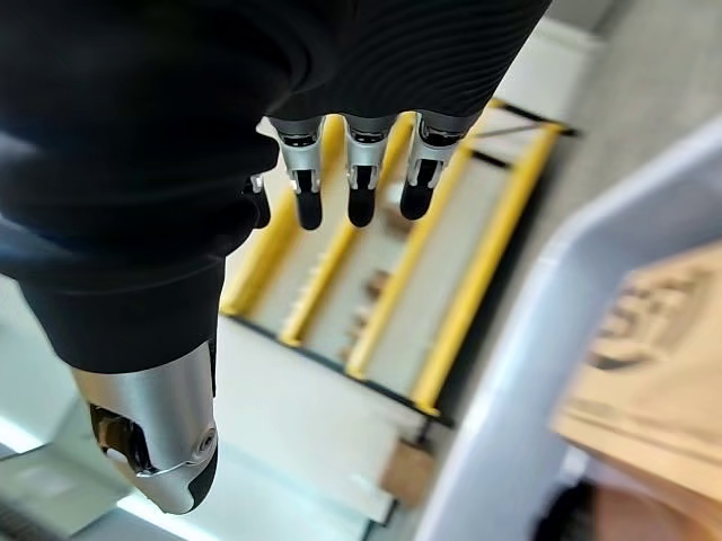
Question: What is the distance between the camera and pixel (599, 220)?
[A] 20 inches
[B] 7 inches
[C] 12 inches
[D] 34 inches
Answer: C

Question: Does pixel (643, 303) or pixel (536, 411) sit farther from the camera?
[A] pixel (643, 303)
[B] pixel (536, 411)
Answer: B

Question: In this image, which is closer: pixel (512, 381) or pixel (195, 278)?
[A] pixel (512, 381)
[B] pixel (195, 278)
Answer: B

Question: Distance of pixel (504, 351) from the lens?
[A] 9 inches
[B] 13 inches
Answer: B

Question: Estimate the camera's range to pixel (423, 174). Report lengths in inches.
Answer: 6 inches

